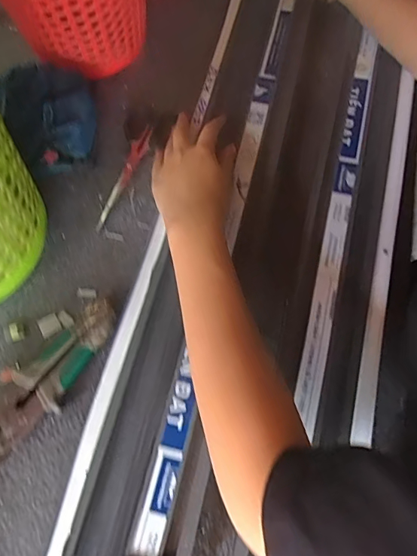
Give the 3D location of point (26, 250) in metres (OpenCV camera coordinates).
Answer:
(-0.177, -0.027, 0.420)

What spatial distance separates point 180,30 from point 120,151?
0.206 meters

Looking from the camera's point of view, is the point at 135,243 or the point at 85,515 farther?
the point at 135,243

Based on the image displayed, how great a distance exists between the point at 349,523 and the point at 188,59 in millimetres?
597

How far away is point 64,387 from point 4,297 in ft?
0.373

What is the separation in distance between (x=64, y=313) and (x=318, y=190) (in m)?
0.290

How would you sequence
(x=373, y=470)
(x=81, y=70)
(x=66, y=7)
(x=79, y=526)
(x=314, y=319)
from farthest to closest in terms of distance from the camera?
(x=81, y=70) → (x=66, y=7) → (x=314, y=319) → (x=79, y=526) → (x=373, y=470)

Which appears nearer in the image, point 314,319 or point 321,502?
point 321,502

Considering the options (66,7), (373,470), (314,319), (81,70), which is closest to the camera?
(373,470)

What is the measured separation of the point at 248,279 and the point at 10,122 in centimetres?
31.2

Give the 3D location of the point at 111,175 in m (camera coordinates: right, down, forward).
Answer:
(-0.113, -0.119, 0.501)

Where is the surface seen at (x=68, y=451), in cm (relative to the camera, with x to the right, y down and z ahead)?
(-12.2, 15.2, 37.9)

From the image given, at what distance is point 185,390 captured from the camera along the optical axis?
37.2 centimetres

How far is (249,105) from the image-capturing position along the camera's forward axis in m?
0.523

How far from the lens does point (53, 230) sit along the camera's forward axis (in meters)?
0.469

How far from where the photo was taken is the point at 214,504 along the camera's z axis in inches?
14.06

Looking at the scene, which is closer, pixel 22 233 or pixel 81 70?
pixel 22 233

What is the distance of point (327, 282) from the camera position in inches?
15.97

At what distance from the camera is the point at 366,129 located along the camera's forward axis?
1.563 feet

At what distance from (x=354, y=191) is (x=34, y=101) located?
14.45 inches

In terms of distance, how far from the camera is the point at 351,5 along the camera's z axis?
1.813 feet

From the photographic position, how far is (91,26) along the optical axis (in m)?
0.476

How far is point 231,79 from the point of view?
1.747 feet
